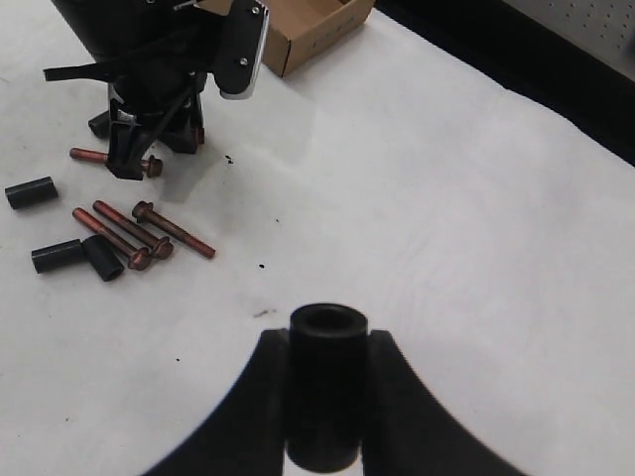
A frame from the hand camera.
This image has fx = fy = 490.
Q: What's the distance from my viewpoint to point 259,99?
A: 49.1 cm
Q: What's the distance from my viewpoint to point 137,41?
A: 29.7 cm
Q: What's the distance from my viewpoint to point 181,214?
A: 42.0 cm
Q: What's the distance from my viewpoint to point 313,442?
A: 11.4 cm
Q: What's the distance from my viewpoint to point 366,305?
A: 43.5 cm
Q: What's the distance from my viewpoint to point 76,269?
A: 37.8 cm
